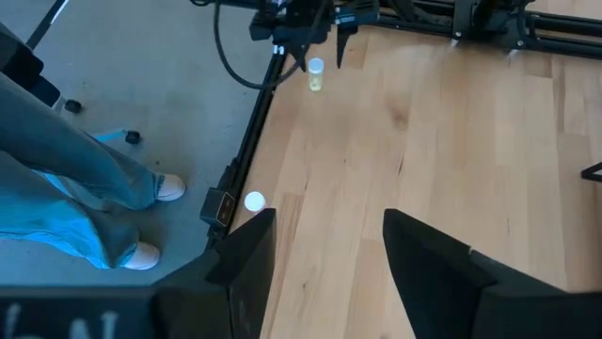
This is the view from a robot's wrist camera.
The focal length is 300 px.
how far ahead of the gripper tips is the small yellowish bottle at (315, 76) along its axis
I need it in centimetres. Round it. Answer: 43 cm forward.
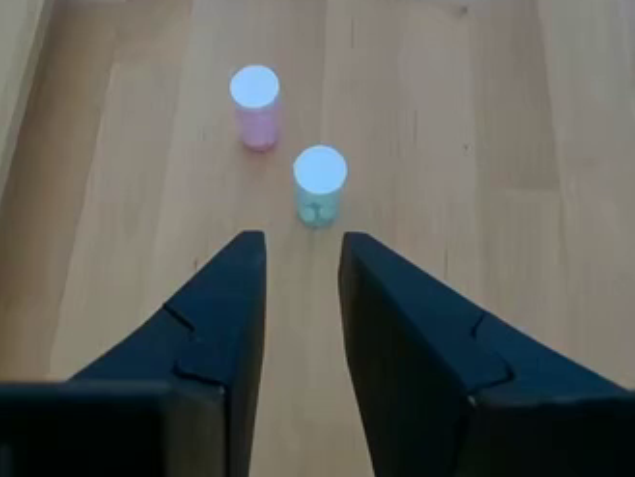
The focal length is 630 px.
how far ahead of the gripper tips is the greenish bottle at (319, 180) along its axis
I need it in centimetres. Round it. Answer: 20 cm forward.
